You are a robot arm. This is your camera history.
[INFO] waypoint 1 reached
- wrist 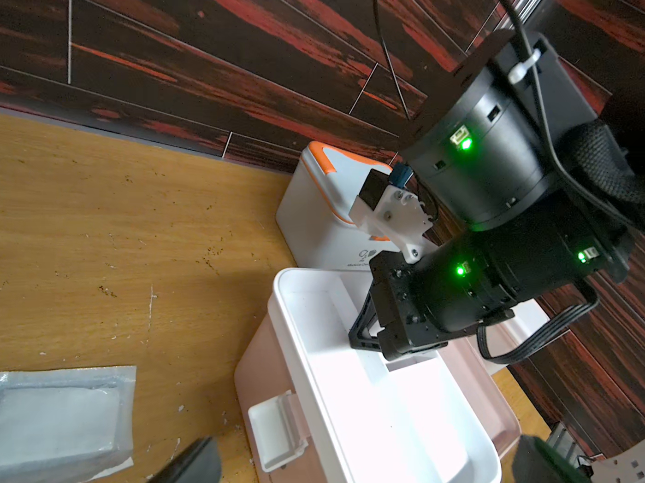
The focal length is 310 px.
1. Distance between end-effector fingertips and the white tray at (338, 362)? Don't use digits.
Seven inches.
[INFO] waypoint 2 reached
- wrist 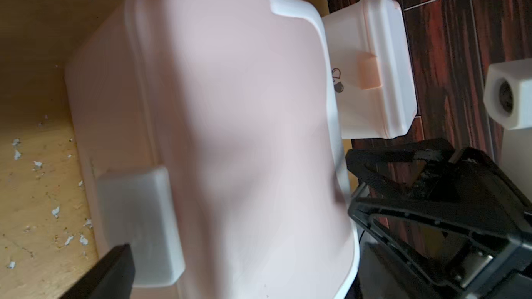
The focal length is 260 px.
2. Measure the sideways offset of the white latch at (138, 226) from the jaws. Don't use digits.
Left by two inches.
